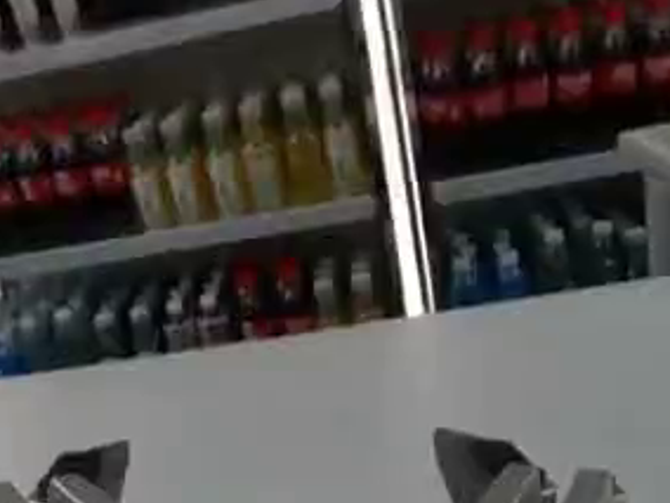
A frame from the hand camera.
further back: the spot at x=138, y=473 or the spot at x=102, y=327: the spot at x=102, y=327
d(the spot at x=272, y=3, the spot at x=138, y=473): 0.99 meters
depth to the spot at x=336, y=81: 1.38 meters
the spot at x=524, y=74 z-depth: 1.35 meters
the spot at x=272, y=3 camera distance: 1.31 meters
